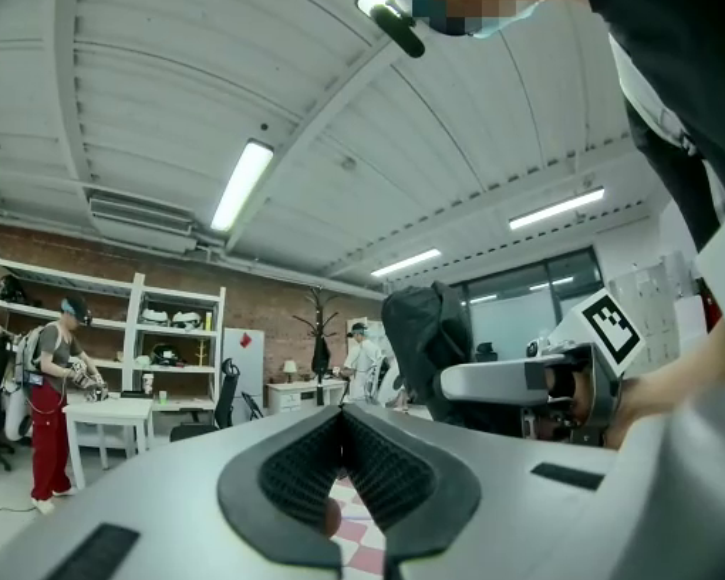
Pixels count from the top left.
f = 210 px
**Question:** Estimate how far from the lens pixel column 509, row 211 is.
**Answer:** 107.3 in

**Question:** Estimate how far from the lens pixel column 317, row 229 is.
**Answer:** 118.0 in

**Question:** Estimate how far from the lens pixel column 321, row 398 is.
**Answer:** 59.2 in

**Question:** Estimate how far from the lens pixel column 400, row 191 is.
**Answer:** 93.2 in

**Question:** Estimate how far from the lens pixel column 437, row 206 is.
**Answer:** 105.3 in

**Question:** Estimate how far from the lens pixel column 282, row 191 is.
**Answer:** 86.0 in

